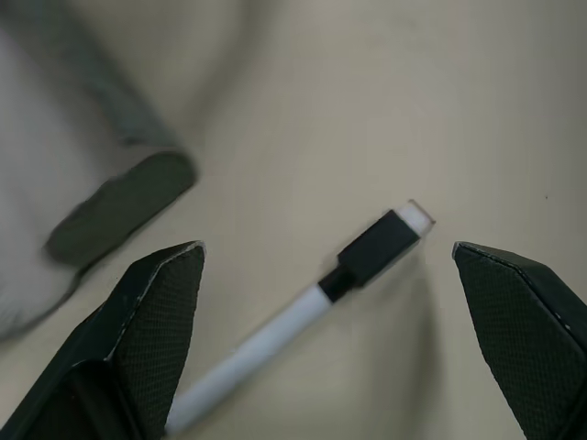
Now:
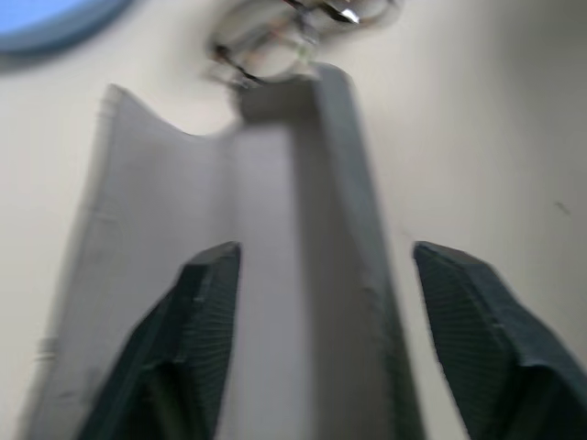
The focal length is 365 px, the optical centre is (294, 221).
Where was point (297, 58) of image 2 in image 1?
out of view
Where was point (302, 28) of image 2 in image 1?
out of view
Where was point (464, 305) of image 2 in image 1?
on the gripper
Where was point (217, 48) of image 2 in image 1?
out of view
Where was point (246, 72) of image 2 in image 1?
out of view
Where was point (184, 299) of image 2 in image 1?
on the gripper
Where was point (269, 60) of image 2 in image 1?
out of view
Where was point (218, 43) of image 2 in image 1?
out of view
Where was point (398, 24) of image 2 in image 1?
out of view
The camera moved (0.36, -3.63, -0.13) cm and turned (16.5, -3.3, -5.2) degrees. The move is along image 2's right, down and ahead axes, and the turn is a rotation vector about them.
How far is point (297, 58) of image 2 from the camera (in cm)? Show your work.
Same point in image 1: out of view, so can't triangulate
Depth by eye ≈ 20.6 cm
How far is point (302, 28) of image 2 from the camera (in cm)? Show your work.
Same point in image 1: out of view, so can't triangulate
Depth by eye ≈ 21.7 cm
